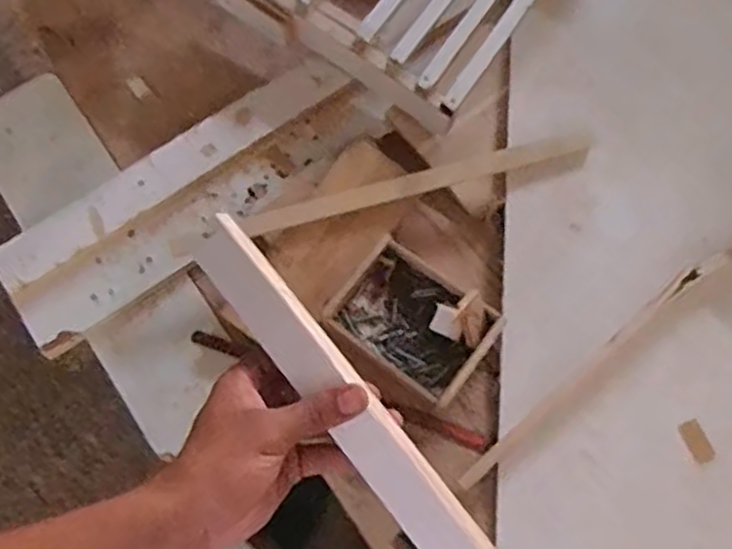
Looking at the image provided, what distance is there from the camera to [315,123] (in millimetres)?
740

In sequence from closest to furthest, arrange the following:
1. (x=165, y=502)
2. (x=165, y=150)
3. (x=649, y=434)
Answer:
(x=165, y=502) → (x=649, y=434) → (x=165, y=150)

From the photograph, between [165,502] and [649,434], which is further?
[649,434]

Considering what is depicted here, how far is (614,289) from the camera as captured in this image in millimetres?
675

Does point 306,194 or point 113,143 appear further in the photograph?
point 113,143

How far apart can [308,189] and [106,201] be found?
0.673 feet

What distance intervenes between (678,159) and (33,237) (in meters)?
0.649

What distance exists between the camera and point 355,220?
68.2cm

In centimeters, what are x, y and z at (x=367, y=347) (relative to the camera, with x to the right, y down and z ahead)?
(0.1, 7.1, 67.1)

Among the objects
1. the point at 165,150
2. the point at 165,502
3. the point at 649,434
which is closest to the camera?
the point at 165,502

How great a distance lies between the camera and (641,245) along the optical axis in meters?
0.686

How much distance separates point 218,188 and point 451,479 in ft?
1.203

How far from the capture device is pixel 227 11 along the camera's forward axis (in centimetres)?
75.9

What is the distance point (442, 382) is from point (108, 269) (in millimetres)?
348

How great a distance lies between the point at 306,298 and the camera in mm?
675

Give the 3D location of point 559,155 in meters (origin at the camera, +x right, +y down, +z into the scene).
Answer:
(0.197, -0.121, 0.717)

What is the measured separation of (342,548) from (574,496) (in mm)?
219

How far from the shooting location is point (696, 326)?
0.661 m

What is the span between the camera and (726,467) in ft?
2.077

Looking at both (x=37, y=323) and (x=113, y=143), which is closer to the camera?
(x=37, y=323)

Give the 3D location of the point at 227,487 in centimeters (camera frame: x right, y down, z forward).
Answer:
(-7.7, 11.8, 38.8)

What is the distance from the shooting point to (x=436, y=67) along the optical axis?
0.670m

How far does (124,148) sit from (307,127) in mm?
211
